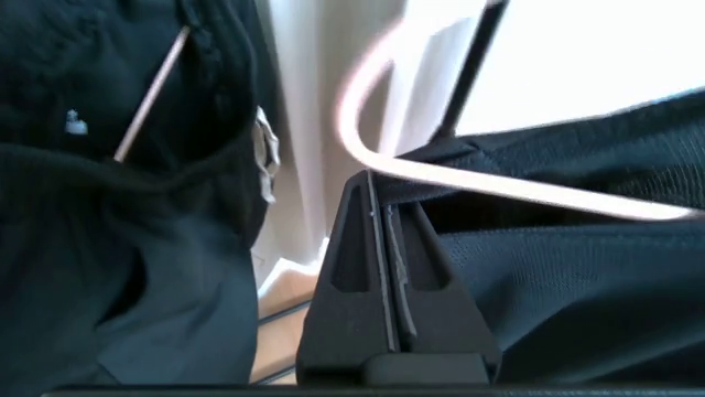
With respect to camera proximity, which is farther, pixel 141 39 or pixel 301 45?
pixel 301 45

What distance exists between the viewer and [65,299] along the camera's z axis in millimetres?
199

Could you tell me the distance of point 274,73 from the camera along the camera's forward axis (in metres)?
0.556

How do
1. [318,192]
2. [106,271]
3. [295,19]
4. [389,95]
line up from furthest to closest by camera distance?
[318,192], [389,95], [295,19], [106,271]

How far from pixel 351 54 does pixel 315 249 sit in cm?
68.1

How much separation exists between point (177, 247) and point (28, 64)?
0.144m

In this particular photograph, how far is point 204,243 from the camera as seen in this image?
1.146 ft

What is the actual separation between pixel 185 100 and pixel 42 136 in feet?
0.420

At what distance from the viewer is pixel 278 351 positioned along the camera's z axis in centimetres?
110.6

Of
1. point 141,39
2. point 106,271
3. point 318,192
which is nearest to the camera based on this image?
point 106,271

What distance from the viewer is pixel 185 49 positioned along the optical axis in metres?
0.318

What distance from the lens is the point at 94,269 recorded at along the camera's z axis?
212 millimetres

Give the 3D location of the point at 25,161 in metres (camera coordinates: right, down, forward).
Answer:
(-0.121, -0.014, 0.135)

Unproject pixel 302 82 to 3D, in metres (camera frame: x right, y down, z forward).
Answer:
(-0.082, -0.202, 0.630)

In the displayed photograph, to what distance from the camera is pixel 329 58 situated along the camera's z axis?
62.0cm

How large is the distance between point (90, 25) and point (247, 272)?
1.172ft

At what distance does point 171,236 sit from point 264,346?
0.959 meters

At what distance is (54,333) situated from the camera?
0.198 metres

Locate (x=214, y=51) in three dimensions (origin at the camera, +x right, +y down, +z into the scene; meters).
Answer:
(-0.107, -0.116, 0.286)

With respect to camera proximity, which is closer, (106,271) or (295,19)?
(106,271)

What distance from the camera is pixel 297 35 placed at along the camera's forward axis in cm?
55.5

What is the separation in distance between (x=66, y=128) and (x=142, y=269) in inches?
3.99

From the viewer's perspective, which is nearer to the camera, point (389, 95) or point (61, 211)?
point (61, 211)
